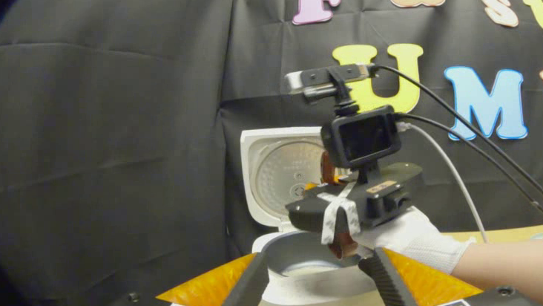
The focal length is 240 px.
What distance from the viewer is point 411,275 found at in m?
0.09

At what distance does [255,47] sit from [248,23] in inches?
7.39

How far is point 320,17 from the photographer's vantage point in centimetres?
91.6

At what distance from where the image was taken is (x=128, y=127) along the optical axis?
701 mm

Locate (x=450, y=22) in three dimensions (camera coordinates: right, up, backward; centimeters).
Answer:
(72.5, 64.3, -64.1)

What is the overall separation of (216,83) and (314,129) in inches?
28.12

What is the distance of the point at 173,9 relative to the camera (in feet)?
2.51

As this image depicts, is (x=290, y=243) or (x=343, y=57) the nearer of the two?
(x=290, y=243)

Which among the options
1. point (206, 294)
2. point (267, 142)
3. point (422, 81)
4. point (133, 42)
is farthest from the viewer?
point (422, 81)

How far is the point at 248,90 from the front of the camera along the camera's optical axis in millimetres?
1047

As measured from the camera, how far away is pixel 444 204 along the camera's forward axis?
74.1 cm

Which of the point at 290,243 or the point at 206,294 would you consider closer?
the point at 206,294

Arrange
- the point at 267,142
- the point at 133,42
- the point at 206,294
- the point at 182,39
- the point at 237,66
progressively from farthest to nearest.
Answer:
the point at 237,66
the point at 182,39
the point at 133,42
the point at 267,142
the point at 206,294

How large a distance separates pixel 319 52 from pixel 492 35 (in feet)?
2.69

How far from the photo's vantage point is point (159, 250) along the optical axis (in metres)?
0.77

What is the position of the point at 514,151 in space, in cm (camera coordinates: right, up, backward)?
(95.5, 0.0, -56.8)

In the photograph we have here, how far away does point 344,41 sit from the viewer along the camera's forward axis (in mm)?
878

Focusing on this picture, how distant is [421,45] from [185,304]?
3.521 ft

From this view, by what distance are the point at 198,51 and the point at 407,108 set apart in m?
0.92

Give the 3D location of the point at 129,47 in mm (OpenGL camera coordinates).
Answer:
(-523, 402, -645)

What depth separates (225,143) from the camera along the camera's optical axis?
3.623 feet

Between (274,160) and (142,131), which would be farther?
(142,131)

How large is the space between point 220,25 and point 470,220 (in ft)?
5.11
